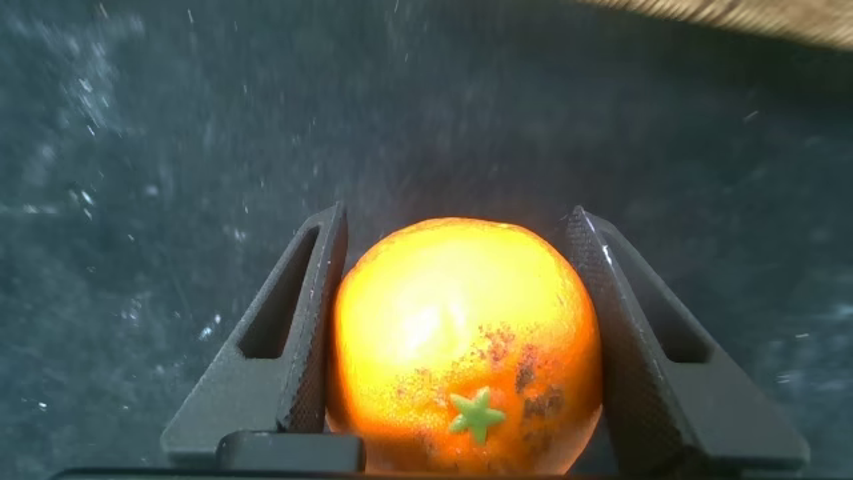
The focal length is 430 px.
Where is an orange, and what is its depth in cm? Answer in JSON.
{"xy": [463, 391], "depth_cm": 8.3}
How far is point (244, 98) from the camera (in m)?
0.16
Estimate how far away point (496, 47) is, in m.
0.15
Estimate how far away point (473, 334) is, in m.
0.09
